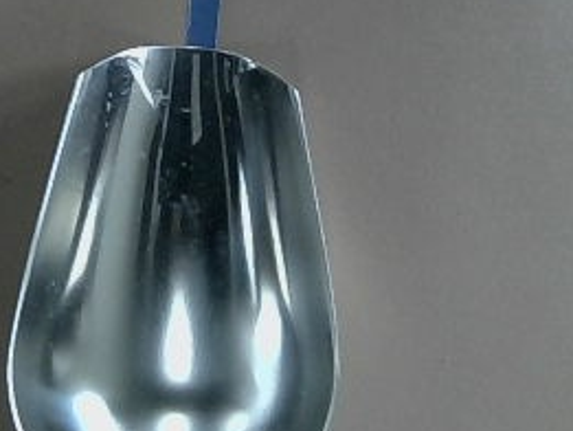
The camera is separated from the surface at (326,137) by 34.2 cm.
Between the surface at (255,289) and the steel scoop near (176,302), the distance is 2.6 cm.
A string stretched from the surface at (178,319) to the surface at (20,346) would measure 4.9 cm.
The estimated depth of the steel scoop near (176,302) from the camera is 31.1 cm.
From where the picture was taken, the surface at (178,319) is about 31.0 cm away.
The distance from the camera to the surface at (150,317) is 30.9 cm.
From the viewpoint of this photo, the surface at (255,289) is 31.9 cm away.
